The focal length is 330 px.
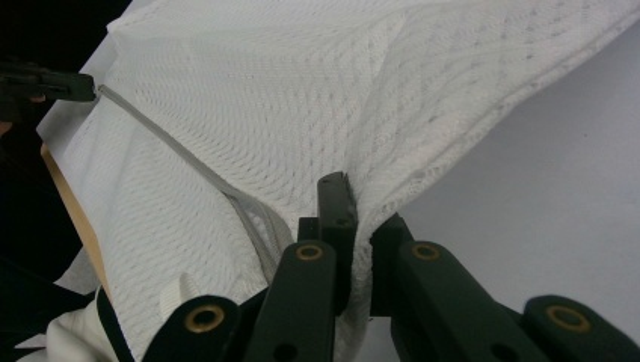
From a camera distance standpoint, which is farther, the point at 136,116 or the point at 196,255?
the point at 136,116

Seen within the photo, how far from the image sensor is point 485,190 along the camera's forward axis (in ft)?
0.403

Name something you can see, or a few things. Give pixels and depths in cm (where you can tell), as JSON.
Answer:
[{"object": "zipper strip", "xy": [181, 154], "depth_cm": 22.1}, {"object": "mesh bag", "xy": [302, 97]}]

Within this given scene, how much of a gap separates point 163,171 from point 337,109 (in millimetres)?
132

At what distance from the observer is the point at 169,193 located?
21.1 centimetres

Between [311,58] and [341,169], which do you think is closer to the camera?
[341,169]

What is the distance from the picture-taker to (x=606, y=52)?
0.332ft

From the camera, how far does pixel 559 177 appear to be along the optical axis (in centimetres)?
11.3

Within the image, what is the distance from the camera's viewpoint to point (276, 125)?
0.606ft

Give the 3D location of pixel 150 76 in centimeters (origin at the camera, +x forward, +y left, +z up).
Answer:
(28.2, 14.6, 9.2)

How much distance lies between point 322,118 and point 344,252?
10.2 cm

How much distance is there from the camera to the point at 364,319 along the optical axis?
8.3 cm

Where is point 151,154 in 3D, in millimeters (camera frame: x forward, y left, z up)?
(237, 122, 20)

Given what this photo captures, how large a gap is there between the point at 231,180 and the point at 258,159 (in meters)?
0.020

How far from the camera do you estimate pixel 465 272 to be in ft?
0.210

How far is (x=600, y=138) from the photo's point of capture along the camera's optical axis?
0.111 metres

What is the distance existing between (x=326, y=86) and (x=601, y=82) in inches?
4.51

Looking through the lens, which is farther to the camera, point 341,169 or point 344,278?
point 341,169
